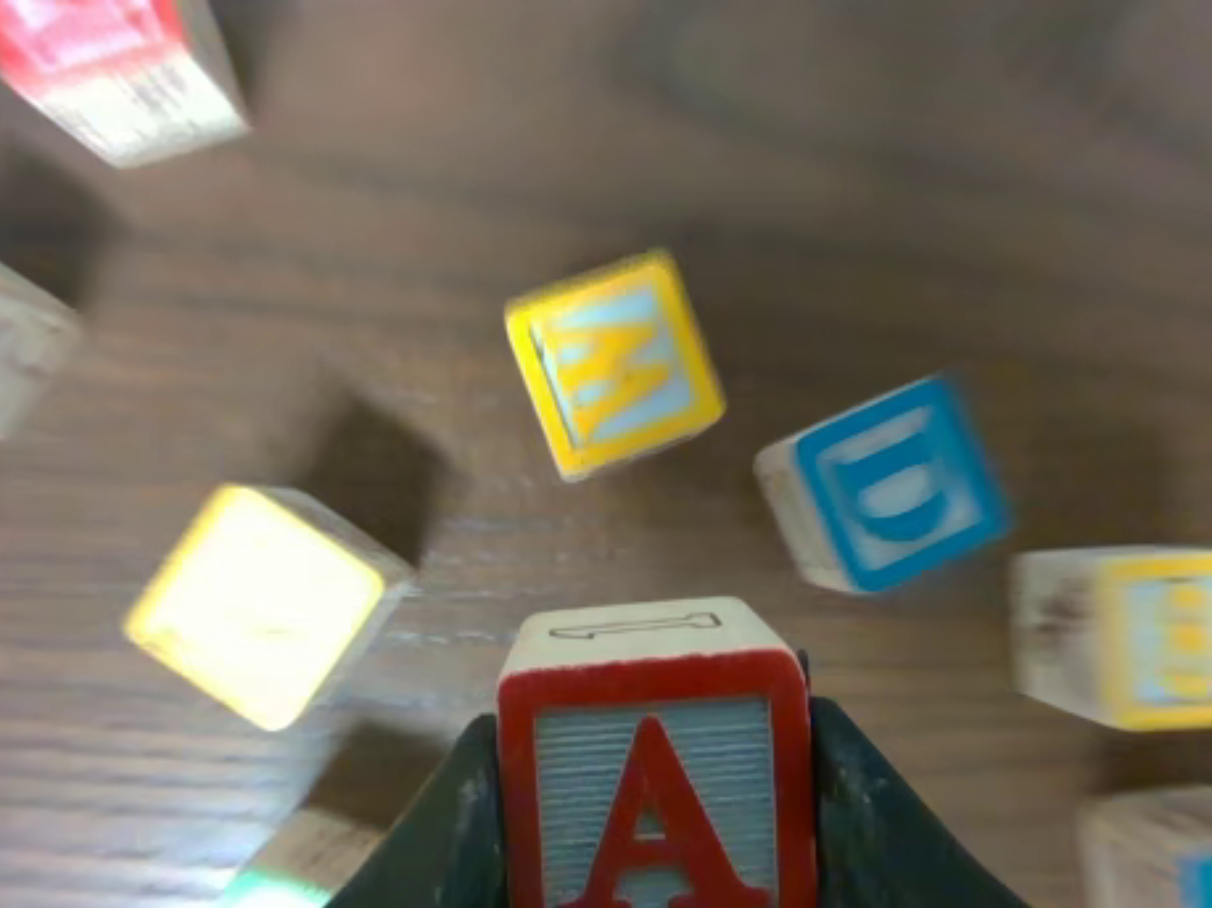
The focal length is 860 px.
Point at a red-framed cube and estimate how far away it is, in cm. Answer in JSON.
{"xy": [656, 713], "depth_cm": 8.3}
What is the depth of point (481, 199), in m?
0.18
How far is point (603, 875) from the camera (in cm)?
8.2
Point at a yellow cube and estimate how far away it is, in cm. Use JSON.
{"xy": [608, 347], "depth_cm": 14.7}
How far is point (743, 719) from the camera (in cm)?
8.3
